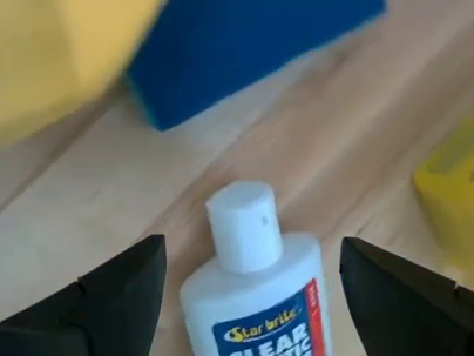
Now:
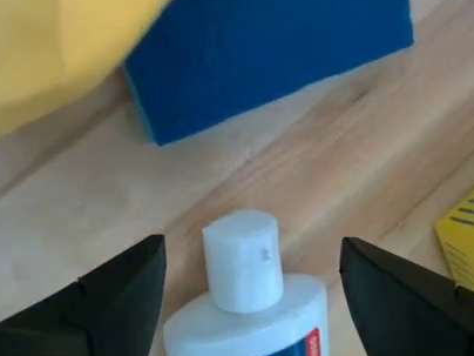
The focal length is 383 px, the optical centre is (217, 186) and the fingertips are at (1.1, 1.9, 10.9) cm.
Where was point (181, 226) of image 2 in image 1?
[187, 199]
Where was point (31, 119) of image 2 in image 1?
[46, 125]
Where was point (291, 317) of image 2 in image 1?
[291, 272]
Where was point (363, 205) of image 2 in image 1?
[348, 163]
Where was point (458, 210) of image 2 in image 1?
[433, 162]
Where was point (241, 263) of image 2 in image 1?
[242, 231]
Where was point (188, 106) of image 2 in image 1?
[185, 93]
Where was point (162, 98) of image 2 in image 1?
[160, 88]
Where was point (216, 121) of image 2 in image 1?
[213, 102]
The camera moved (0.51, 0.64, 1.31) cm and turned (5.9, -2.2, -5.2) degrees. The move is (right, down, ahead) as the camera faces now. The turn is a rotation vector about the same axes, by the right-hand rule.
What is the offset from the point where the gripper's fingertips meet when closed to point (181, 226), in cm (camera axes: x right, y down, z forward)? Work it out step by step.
Same point in image 1: (187, 199)
Lens distortion: small, but the point shifts too little to triangulate reliably
Estimated depth ≈ 14.4 cm
Right of the camera = (x − centre x) × depth ÷ focal length = (181 − 217) × 14.4 ÷ 383 = -1.4 cm
Down from the camera = (y − centre y) × depth ÷ focal length = (226 − 186) × 14.4 ÷ 383 = 1.5 cm
From the fingertips = (right, down, depth) − fingertips = (-1.4, 1.5, 14.4) − (1.1, 1.9, 10.9) = (-2.5, -0.4, 3.5) cm
Between the fingers? no
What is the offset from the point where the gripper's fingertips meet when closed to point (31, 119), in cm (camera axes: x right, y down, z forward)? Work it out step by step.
Same point in image 1: (46, 125)
Lens distortion: small
Corrected for the turn = (46, 125) rotated by (-5.9, 2.2, 5.2) degrees = (70, 151)
Parallax in x = 70 − 31 = 39 px
Pixels from centre = 70 − 217 = -147 px
Depth = (focal length × move right − pixels from centre × move ahead) ÷ parallax = (383 × 0.51 − (-147) × 1.31) ÷ 39 = (195.33 − (-192.57)) ÷ 39 = 387.9 ÷ 39 = 9.9 cm
Right of the camera = (x − centre x) × depth ÷ focal length = (31 − 217) × 9.9 ÷ 383 = -4.8 cm
Down from the camera = (y − centre y) × depth ÷ focal length = (119 − 186) × 9.9 ÷ 383 = -1.7 cm
From the fingertips = (right, down, depth) − fingertips = (-4.8, -1.7, 9.9) − (1.1, 1.9, 10.9) = (-5.9, -3.6, -1.0) cm
Between the fingers? no
